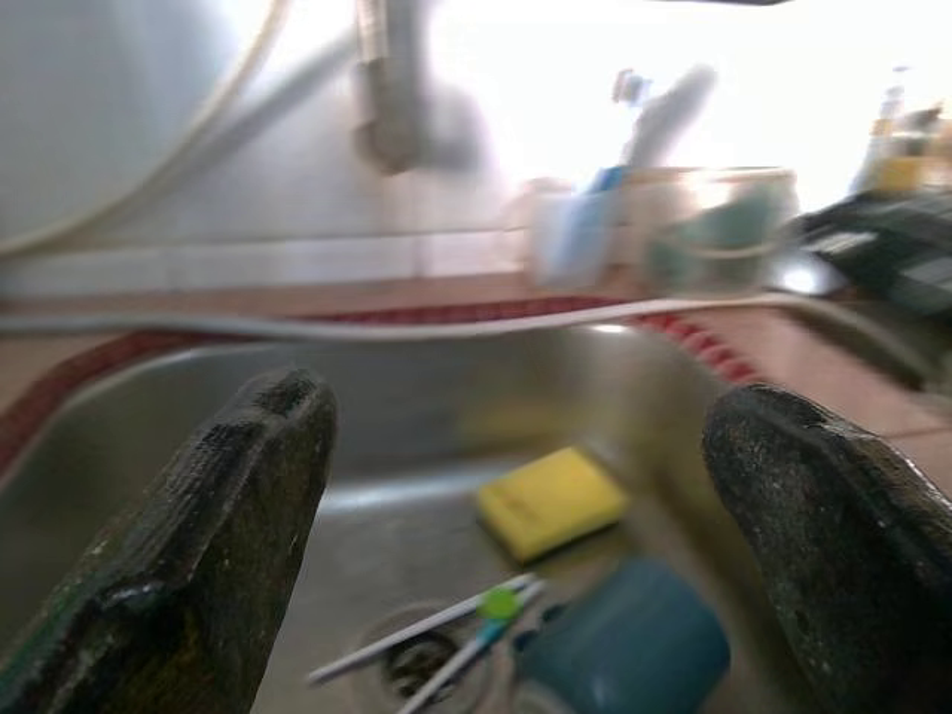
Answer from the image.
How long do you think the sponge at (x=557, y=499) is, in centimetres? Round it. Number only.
10
